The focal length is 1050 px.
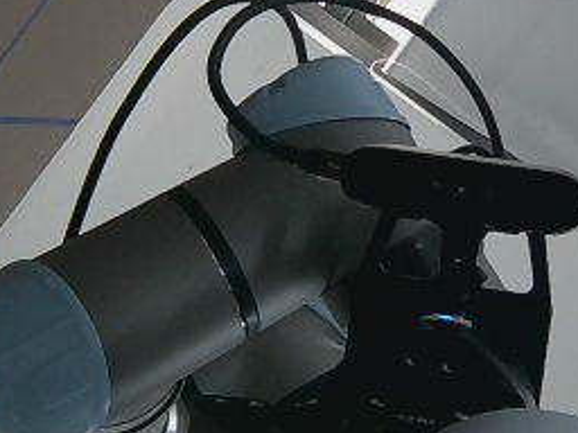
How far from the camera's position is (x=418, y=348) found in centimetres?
35.6

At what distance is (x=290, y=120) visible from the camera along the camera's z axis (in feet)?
1.55

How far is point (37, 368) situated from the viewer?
437mm

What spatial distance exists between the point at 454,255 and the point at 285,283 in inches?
4.81

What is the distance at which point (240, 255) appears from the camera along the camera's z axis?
472 mm

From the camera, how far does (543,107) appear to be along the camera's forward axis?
2542 mm

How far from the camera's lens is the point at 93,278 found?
45.8cm

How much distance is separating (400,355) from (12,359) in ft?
0.55

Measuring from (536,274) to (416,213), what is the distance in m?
0.05

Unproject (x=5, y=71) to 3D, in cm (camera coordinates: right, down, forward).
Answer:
(-26.0, -13.7, 102.1)

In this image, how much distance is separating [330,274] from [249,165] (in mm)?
62

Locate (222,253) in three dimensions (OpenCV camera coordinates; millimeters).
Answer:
(-28, 16, 471)

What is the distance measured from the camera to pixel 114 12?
118.4 cm

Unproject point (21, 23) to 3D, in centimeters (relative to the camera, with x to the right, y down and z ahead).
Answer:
(-23.5, -17.2, 97.1)

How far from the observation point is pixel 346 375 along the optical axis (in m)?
0.34

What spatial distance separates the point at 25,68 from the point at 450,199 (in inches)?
30.61

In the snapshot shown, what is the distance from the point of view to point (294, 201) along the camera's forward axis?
479mm

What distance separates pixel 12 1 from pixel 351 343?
0.65m
